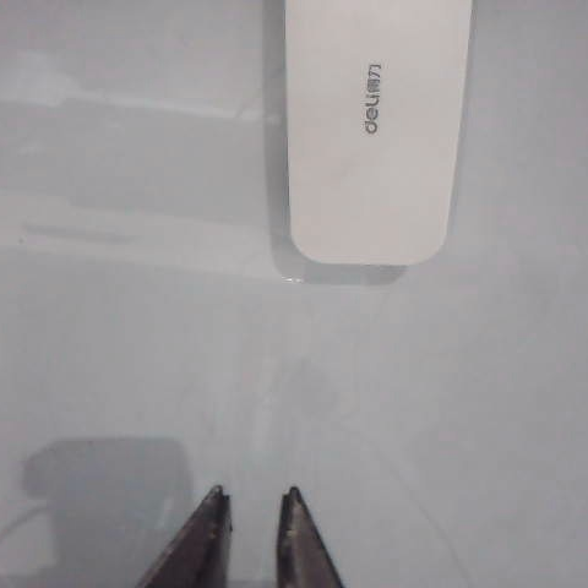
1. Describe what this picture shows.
A white object with rounded corners and a deli logo rests on a glossy pale grey surface, with the two dark tips of a gripper pointing in from the bottom edge.
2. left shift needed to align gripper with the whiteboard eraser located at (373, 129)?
no
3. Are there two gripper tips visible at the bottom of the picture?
Yes, two dark pointed gripper tips are visible at the bottom.
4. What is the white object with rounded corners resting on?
A shiny pale grey surface
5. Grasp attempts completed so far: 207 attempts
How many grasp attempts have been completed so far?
So far, 207 grasp attempts have been completed.
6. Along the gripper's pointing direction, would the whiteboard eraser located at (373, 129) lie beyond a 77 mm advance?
yes
